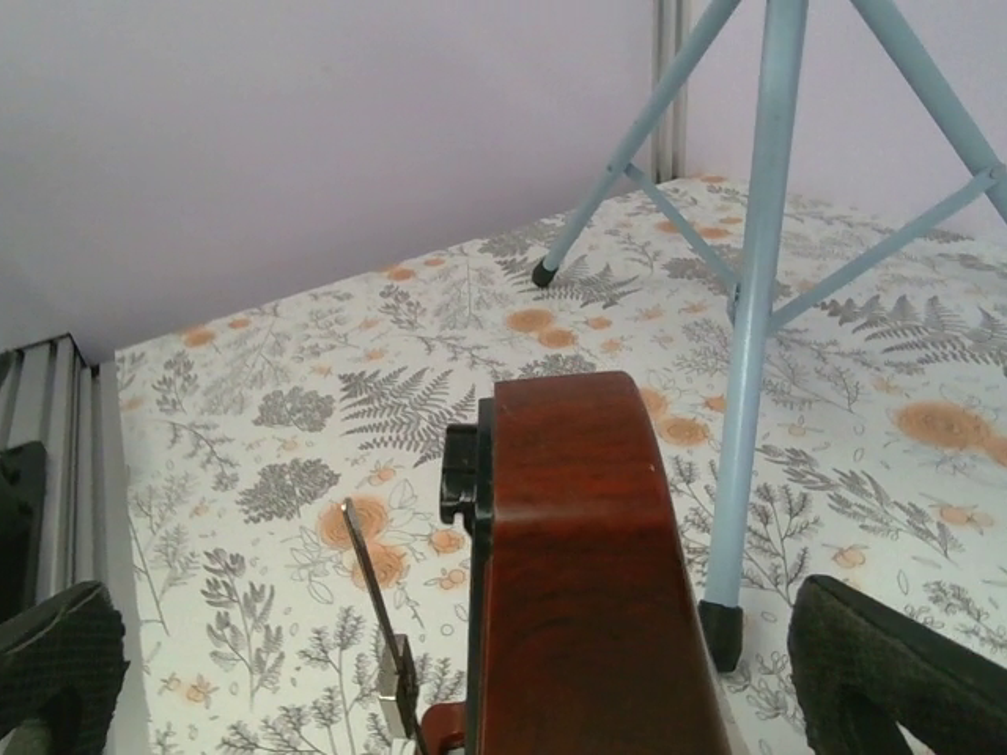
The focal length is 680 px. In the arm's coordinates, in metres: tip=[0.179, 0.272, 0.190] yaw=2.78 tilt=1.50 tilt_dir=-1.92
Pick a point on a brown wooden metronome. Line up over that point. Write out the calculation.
Brown wooden metronome: at (589, 667)
Spot straight below the gripper: (461, 628)
Offset right in the image: about 0.017 m
Offset up in the image: about -0.003 m
Image right, in the arm's axes = (cos(yaw), sin(yaw)) = (cos(2.78), sin(2.78)) = (-0.935, 0.354)
Image up, in the arm's axes = (-sin(yaw), cos(yaw)) = (-0.354, -0.935)
Move = offset right * image right + offset up * image up = 0.017 * (-0.935, 0.354) + (-0.003) * (-0.354, -0.935) = (-0.015, 0.009) m
Target = tip + move = (0.179, 0.272) + (-0.015, 0.009) = (0.164, 0.281) m
Length of the move = sqrt((-0.015)^2 + 0.009^2) = 0.017 m
Lined up before moving (within 0.02 m)? 0.017 < 0.02, so yes
